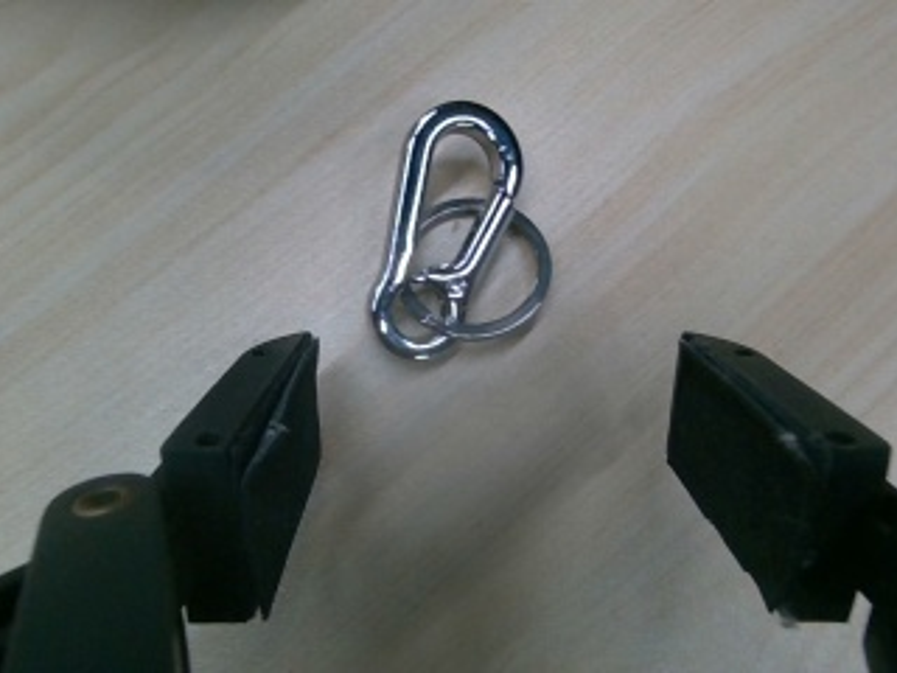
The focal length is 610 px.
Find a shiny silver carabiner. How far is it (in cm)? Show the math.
Pixel: (461, 119)
Edges: (448, 348), (498, 115)
Apparent span = √((498 − 448)² + (348 − 115)²) = 238 px
True span ≈ 4.6 cm
Distance from the camera = focal length × true span ÷ apparent span = 610 × 4.6 ÷ 238 = 11.8 cm
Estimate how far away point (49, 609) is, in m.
0.050
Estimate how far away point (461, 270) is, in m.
0.117
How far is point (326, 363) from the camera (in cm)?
11.7
